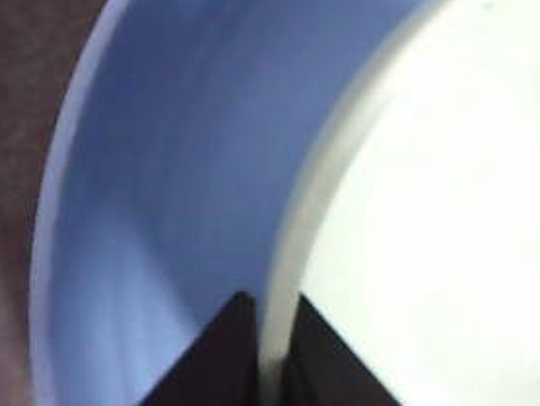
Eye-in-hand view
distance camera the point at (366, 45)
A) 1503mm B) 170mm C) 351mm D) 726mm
B
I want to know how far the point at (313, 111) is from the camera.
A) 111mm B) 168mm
B
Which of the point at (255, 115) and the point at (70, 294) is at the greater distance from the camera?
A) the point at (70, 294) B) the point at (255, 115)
B
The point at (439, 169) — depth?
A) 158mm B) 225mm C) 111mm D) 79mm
A
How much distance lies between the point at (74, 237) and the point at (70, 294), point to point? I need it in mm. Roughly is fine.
9mm
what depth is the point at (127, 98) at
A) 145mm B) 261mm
A
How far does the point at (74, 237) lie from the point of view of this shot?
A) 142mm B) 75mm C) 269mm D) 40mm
A
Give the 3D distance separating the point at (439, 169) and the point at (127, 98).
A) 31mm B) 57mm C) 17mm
B
